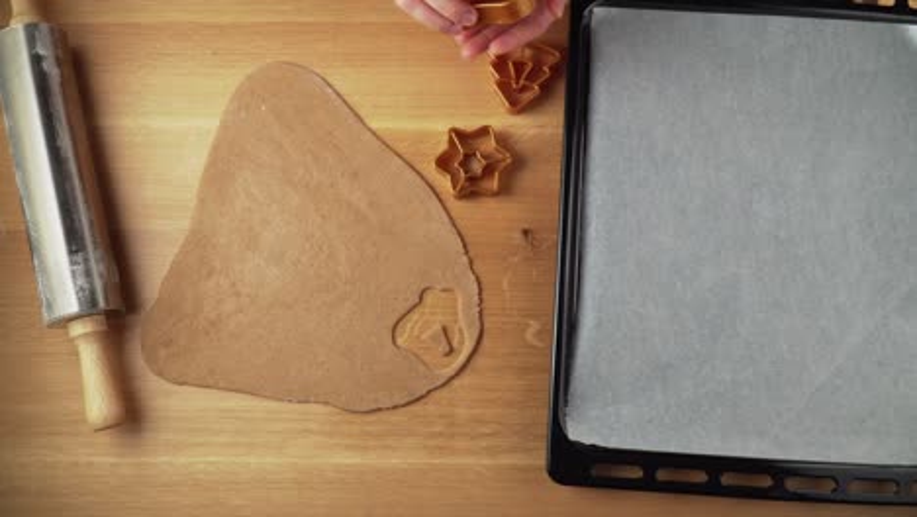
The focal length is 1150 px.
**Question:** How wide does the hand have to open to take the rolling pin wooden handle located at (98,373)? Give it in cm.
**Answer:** 2.5 centimeters

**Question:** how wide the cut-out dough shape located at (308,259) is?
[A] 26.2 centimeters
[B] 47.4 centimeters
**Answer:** A

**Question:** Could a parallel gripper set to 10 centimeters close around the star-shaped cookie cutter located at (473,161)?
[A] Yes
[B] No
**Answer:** A

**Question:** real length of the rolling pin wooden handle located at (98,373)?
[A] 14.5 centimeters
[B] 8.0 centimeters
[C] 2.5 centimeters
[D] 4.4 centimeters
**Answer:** B

